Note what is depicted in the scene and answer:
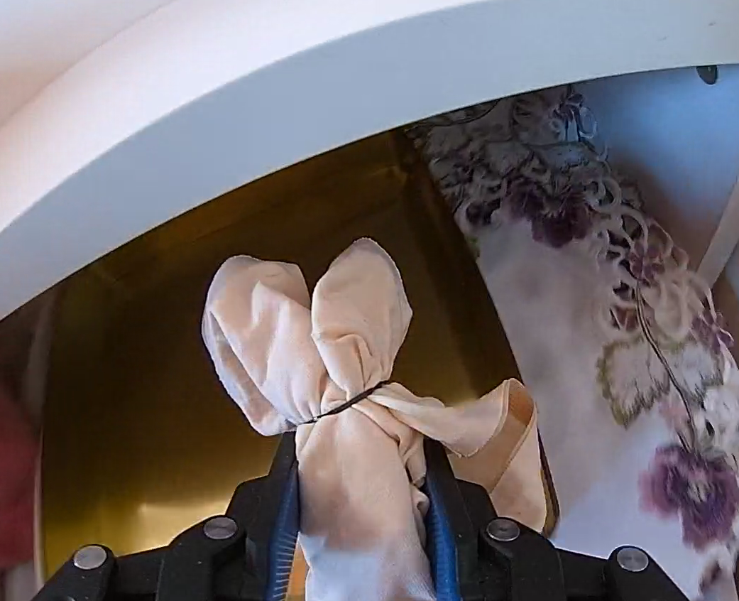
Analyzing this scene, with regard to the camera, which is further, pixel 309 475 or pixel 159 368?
pixel 159 368

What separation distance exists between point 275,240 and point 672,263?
9.57 inches

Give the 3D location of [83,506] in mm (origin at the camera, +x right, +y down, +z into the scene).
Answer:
(-193, 138, 224)

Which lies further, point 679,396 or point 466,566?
point 679,396

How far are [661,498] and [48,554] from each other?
335mm

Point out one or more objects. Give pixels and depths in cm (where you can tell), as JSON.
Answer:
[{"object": "white shelf board", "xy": [292, 69]}, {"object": "embroidered floral linen", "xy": [632, 289], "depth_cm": 18.9}]

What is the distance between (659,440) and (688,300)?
0.243 ft

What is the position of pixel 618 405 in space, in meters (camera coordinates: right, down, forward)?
(0.110, 0.045, 0.166)

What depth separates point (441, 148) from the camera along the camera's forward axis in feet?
0.900

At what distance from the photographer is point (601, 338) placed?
183mm

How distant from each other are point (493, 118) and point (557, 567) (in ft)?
0.920

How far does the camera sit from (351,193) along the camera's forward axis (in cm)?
28.5

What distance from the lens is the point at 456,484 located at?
0.080 metres

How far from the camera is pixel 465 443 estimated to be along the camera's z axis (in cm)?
9.3

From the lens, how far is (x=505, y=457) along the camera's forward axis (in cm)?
9.8

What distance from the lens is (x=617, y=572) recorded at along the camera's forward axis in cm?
5.1

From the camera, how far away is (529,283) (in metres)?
0.207
